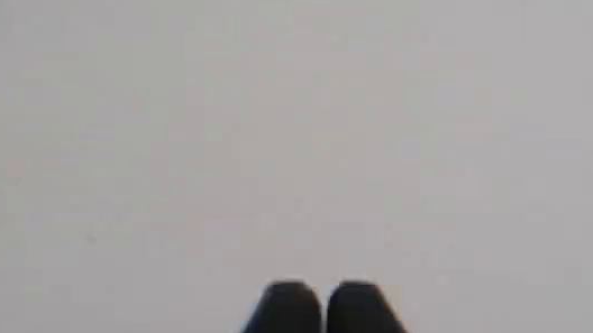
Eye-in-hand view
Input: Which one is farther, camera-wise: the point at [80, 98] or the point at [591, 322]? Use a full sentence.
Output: Looking at the point at [80, 98] and the point at [591, 322], the one further back is the point at [80, 98].
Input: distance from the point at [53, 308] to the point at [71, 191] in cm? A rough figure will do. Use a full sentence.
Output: The point at [71, 191] lies at a distance from the point at [53, 308] of about 7 cm.
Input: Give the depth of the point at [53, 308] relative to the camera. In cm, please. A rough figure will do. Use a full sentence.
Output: The point at [53, 308] has a depth from the camera of 37 cm.
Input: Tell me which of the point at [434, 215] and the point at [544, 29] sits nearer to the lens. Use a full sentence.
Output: Between the point at [544, 29] and the point at [434, 215], the nearer to the camera turns out to be the point at [434, 215].
